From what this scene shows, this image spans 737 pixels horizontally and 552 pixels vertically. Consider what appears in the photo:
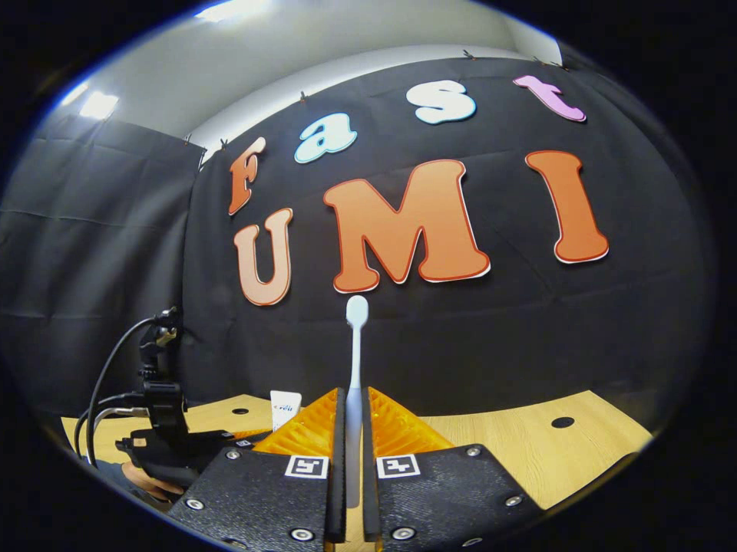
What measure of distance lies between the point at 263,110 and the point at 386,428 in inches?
54.50

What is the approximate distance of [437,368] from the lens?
1.588 feet

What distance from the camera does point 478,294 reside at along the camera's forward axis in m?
0.455

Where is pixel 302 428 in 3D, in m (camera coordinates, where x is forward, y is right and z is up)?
(0.083, -0.027, -0.073)

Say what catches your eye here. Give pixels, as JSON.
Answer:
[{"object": "white toothbrush", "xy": [355, 345]}]

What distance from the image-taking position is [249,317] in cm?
73.3

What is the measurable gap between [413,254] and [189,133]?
7.553ft

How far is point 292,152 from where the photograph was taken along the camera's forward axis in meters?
0.693

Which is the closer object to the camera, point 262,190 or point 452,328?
point 452,328

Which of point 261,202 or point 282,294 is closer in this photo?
point 282,294

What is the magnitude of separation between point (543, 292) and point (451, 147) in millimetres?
409

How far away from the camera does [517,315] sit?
0.421 meters

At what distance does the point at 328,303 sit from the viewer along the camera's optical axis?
59.7 cm

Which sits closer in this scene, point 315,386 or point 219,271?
point 315,386

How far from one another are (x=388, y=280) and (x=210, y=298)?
0.683 metres

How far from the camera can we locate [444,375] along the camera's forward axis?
0.477 m

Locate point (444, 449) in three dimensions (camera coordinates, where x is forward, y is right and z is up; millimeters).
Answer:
(59, 27, -64)

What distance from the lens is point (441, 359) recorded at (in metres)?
0.482
